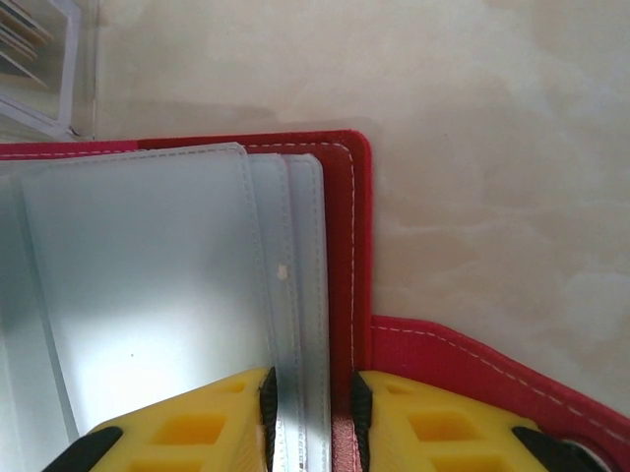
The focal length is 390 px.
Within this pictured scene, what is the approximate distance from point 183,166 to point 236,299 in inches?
1.21

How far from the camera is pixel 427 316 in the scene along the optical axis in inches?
3.31

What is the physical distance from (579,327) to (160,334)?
9.1 centimetres

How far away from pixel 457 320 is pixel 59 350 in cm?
10.0

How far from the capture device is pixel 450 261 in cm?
8.0

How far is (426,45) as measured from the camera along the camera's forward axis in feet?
0.242

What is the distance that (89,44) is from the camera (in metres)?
0.094

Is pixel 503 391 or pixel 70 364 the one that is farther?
pixel 70 364

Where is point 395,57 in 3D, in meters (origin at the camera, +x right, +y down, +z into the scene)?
(0.016, -0.036, 0.076)

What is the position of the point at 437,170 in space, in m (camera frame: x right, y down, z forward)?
(0.025, -0.014, 0.078)

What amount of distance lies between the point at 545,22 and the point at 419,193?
0.037m

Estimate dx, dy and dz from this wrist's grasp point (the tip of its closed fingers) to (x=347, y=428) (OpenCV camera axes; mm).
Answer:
(7, 9, -3)

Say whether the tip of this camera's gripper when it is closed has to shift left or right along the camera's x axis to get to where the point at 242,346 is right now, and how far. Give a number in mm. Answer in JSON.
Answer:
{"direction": "left", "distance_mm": 17}

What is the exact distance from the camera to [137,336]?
9.4cm

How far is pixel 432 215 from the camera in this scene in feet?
0.262

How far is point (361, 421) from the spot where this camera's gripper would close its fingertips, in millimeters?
14

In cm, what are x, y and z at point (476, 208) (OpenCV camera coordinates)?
(3.2, -0.6, 7.7)

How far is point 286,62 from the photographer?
0.270 ft

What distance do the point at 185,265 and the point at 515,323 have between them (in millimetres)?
71

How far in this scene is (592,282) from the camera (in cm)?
7.3

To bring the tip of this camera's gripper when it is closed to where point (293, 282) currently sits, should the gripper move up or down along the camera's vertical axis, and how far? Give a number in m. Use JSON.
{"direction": "up", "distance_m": 0.026}

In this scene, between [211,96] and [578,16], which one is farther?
[211,96]

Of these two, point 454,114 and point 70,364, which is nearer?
point 454,114

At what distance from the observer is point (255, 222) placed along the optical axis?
0.263 ft
